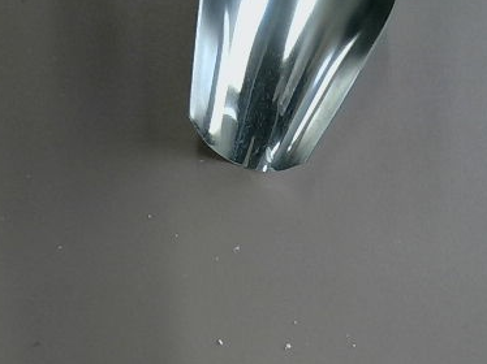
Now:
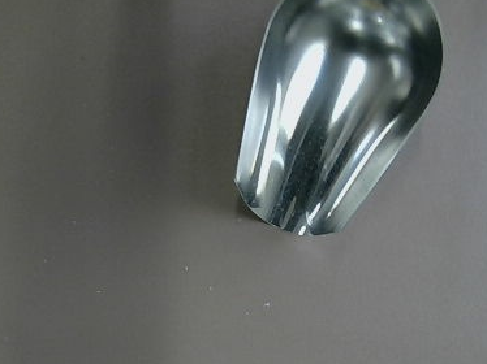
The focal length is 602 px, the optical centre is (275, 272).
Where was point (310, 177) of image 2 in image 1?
[271, 109]
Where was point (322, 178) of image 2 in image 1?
[282, 109]
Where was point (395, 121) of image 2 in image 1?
[355, 39]
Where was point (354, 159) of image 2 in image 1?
[315, 84]
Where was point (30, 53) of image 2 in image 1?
out of view
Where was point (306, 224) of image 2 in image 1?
[268, 159]
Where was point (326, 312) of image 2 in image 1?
[299, 252]
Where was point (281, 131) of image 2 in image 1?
[234, 63]
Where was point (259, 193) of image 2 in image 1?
[217, 129]
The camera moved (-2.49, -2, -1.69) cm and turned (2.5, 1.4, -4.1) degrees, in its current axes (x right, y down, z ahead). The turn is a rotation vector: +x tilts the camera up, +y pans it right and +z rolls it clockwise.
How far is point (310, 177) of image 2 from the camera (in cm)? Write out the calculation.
Match in image 1: (271, 109)
Lens distortion: small
Corrected for the turn = (271, 109) rotated by (-2.5, -1.4, 4.1) degrees = (267, 136)
Disparity in x = 267 − 310 = -43 px
Pixels from centre = 267 − 275 = -8 px
Depth = (focal length × move right − pixels from centre × move ahead) ÷ disparity = (602 × (-2.49) − (-8) × (-1.69)) ÷ (-43) = (-1498.98 − 13.52) ÷ (-43) = -1512.5 ÷ (-43) = 35.2 cm
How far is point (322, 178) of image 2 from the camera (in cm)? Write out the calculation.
Match in image 1: (282, 109)
Lens distortion: small
Corrected for the turn = (282, 109) rotated by (-2.5, -1.4, 4.1) degrees = (278, 137)
Disparity in x = 278 − 322 = -44 px
Pixels from centre = 278 − 275 = 3 px
Depth = (focal length × move right − pixels from centre × move ahead) ÷ disparity = (602 × (-2.49) − 3 × (-1.69)) ÷ (-44) = (-1498.98 − (-5.07)) ÷ (-44) = -1493.91 ÷ (-44) = 34.0 cm
